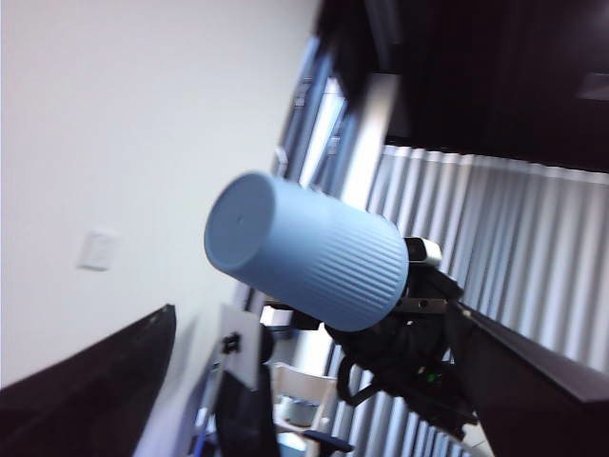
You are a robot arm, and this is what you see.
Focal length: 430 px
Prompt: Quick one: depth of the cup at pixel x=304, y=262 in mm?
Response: 237 mm

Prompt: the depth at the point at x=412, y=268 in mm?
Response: 347 mm

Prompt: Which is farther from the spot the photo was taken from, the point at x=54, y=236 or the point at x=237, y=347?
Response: the point at x=237, y=347

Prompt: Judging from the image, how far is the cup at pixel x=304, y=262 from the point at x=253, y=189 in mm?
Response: 52 mm

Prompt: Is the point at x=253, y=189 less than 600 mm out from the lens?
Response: yes

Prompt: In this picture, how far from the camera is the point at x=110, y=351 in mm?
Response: 99 mm

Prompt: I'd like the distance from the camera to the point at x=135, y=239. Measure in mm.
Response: 1060 mm

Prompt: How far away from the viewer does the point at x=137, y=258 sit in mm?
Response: 1083 mm

